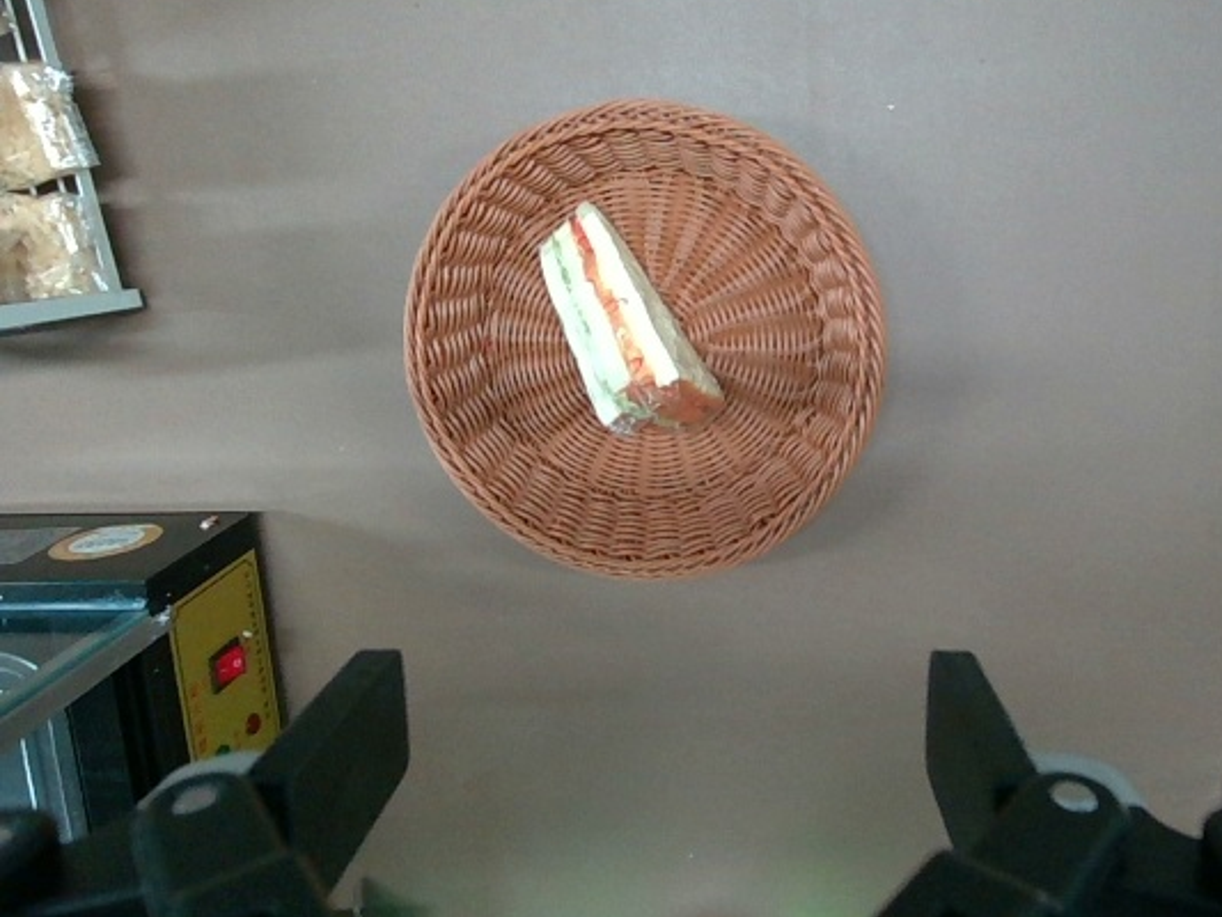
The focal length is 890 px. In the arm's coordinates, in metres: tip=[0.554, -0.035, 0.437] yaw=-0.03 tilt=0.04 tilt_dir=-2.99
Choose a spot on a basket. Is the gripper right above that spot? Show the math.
Basket: at (780, 450)
Spot straight below the gripper: (740, 349)
Gap right in the image ≈ 0.026 m
Gap up in the image ≈ -0.066 m
Image right, in the arm's axes = (cos(yaw), sin(yaw)) = (cos(-0.03), sin(-0.03)) = (1.000, -0.030)
Image up, in the arm's axes = (-sin(yaw), cos(yaw)) = (0.030, 1.000)
Move = gap right · image right + gap up · image up = 0.026 · (1.000, -0.030) + (-0.066) · (0.030, 1.000) = (0.024, -0.067) m
Goal = tip + move = (0.554, -0.035) + (0.024, -0.067) = (0.578, -0.102) m
Length of the move = √(0.024² + (-0.067)²) = 0.071 m
Lined up (within 0.02 m)? 0.071 ≥ 0.02, so no
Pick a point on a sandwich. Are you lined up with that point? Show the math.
Sandwich: at (624, 324)
Spot straight below the gripper: (740, 349)
Gap right in the image ≈ -0.061 m
Gap up in the image ≈ 0.026 m
Image right, in the arm's axes = (cos(yaw), sin(yaw)) = (cos(-0.03), sin(-0.03)) = (1.000, -0.030)
Image up, in the arm's axes = (-sin(yaw), cos(yaw)) = (0.030, 1.000)
Move = gap right · image right + gap up · image up = -0.061 · (1.000, -0.030) + 0.026 · (0.030, 1.000) = (-0.060, 0.028) m
Goal = tip + move = (0.554, -0.035) + (-0.060, 0.028) = (0.494, -0.007) m
Length of the move = √((-0.060)² + 0.028²) = 0.066 m
Lined up (within 0.02 m)? 0.066 ≥ 0.02, so no
